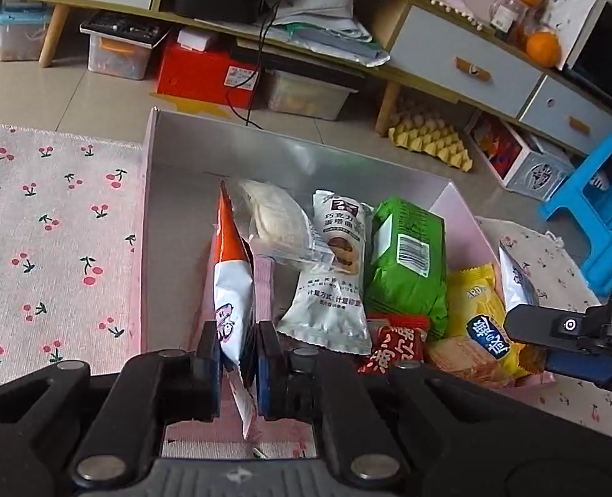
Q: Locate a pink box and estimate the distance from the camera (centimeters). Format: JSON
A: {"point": [179, 150], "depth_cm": 29.5}
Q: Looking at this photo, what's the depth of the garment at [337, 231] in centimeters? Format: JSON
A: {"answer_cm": null}
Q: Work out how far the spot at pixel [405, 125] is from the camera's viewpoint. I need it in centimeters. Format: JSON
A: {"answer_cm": 125.3}
